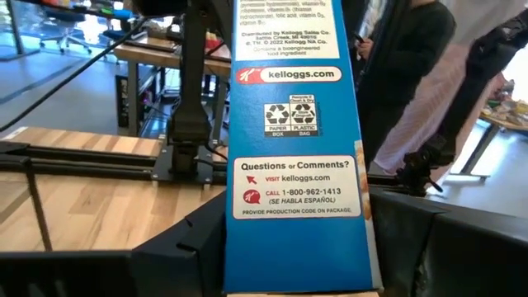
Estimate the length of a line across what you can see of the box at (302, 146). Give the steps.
True span: about 4.0 cm
Endpoints: (229, 146), (360, 146)
Span in the image = 360 - 229 = 131 px
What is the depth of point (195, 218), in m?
0.074
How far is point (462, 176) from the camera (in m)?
2.704
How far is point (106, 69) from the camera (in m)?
3.632
